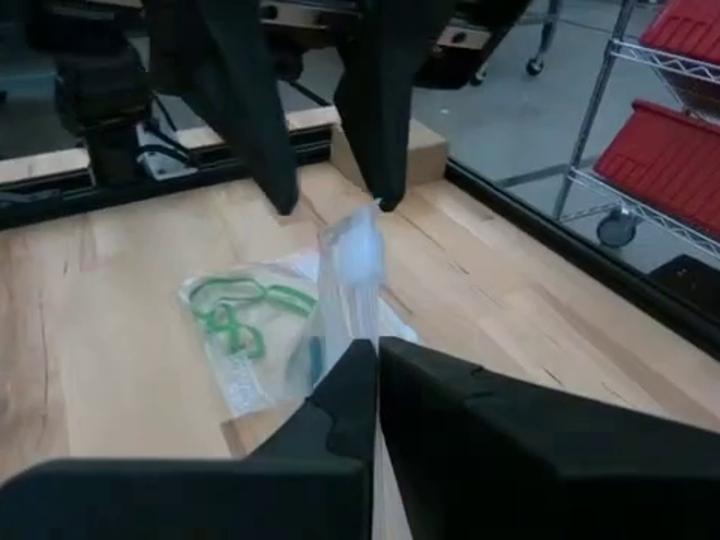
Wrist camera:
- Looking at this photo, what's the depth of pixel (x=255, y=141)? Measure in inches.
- 5.4 inches.
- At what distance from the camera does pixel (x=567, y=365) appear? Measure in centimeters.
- 37.7 centimeters.
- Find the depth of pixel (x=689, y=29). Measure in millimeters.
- 1122 millimeters.
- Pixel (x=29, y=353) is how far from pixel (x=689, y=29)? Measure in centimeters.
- 138.3 centimeters.
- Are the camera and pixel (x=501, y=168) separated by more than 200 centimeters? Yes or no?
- Yes.
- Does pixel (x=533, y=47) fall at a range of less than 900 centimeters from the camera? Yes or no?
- Yes.
